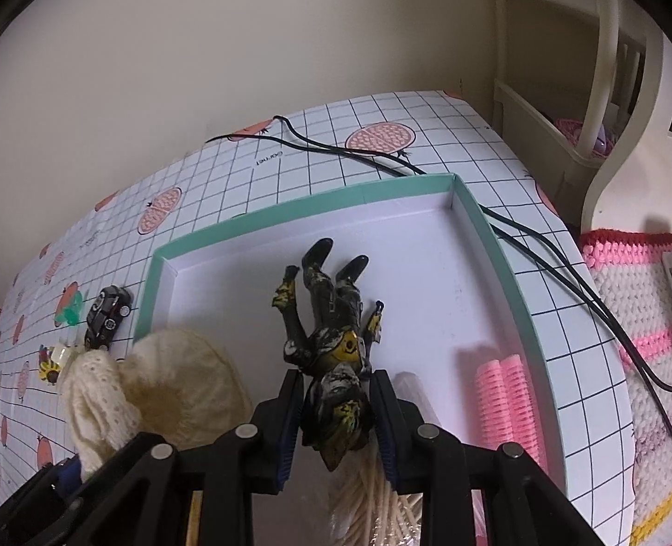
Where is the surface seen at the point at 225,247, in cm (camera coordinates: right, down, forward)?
(-8.3, -2.0, 20.4)

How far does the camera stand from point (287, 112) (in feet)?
1.201

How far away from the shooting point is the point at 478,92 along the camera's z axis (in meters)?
0.334

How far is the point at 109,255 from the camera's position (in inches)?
10.76

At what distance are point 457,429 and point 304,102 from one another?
416 mm

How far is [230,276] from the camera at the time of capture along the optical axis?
196mm

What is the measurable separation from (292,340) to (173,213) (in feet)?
0.801

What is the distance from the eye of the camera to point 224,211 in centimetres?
24.7

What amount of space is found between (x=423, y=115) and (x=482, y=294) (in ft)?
0.738

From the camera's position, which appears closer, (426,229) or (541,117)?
(426,229)

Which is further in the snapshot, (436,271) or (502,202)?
(502,202)

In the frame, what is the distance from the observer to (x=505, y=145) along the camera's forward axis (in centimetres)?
22.6

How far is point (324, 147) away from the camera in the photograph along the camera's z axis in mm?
260

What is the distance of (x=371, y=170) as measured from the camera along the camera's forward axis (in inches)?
9.18

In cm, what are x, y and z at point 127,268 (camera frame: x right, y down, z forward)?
(-22.4, -1.1, 24.7)

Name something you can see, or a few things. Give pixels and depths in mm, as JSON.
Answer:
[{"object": "dark figurine", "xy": [332, 334], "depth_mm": 116}, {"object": "teal-rimmed box", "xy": [508, 273], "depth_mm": 128}]

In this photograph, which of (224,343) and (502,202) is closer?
(224,343)

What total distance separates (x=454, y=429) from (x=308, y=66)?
41.9cm
